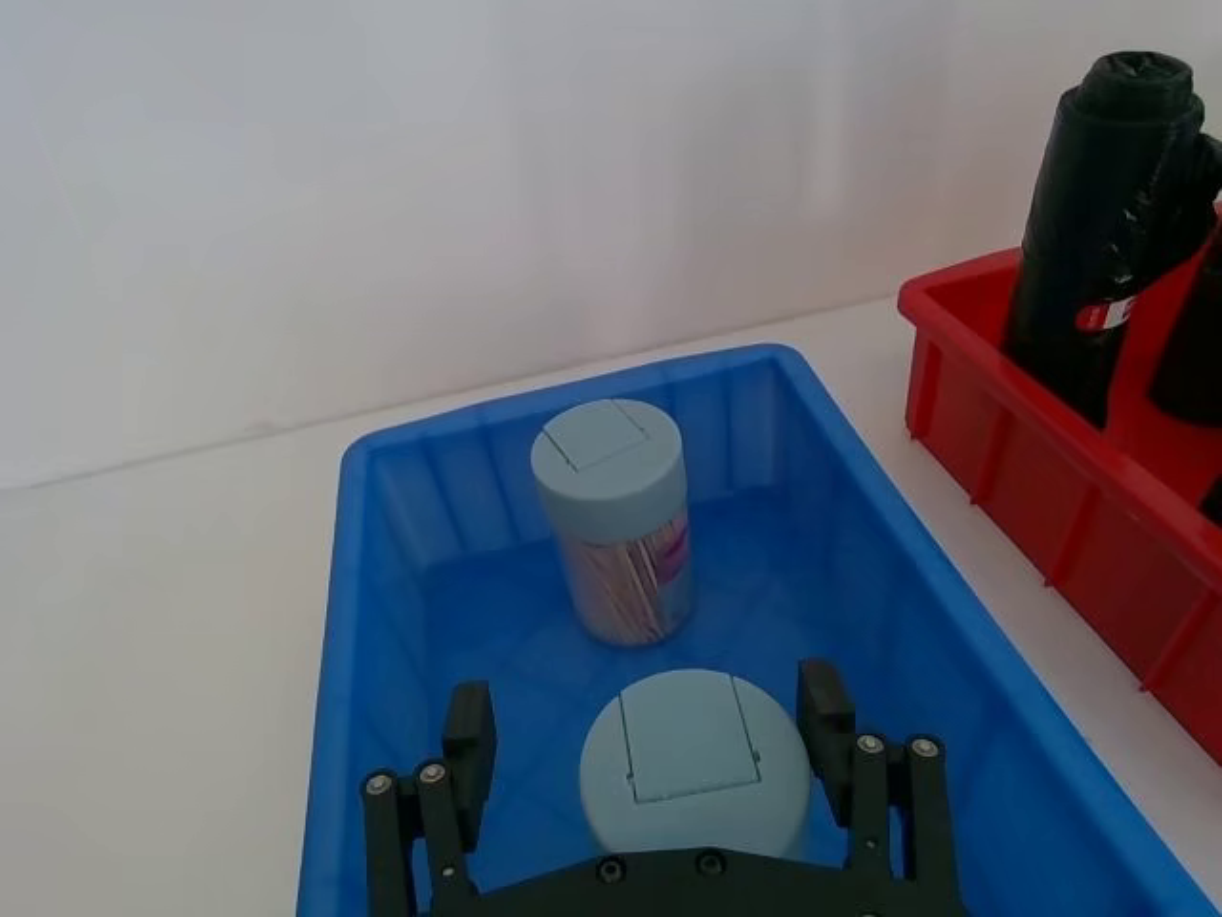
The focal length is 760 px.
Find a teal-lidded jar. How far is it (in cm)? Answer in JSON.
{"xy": [608, 469], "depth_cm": 23.0}
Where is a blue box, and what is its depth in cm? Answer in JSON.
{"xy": [816, 564], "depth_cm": 28.7}
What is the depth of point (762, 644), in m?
0.27
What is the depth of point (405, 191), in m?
0.35
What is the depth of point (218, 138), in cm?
31.5
